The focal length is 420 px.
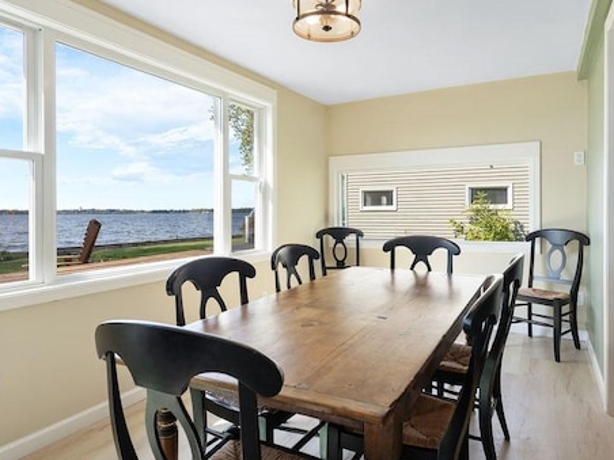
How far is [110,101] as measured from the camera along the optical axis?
2842mm

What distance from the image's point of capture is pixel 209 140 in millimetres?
3605

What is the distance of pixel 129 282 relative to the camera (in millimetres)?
2822

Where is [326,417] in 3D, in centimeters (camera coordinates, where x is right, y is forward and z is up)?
(5, 109, -47)

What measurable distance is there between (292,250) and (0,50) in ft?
6.22

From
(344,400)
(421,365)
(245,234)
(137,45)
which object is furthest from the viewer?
(245,234)

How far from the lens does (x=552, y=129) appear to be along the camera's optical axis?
3848mm

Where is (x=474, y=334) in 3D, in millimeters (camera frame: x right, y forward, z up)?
(485, 1208, -300)

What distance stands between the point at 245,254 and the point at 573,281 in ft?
9.25

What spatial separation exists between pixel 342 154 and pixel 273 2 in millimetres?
2591

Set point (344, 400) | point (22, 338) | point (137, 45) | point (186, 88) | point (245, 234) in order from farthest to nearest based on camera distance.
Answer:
1. point (245, 234)
2. point (186, 88)
3. point (137, 45)
4. point (22, 338)
5. point (344, 400)

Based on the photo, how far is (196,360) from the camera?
0.89m

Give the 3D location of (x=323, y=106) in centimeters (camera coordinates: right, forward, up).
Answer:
(21, 504, 149)

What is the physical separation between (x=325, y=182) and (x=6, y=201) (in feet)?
11.0

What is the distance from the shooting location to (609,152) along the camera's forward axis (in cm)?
235

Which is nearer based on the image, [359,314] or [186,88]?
[359,314]

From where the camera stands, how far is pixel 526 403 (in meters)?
2.62

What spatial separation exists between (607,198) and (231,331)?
225 cm

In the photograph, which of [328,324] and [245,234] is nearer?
[328,324]

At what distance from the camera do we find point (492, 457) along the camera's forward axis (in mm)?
1852

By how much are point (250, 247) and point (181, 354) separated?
10.5ft

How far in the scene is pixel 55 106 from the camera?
7.98 feet

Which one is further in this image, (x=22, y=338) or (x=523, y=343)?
(x=523, y=343)
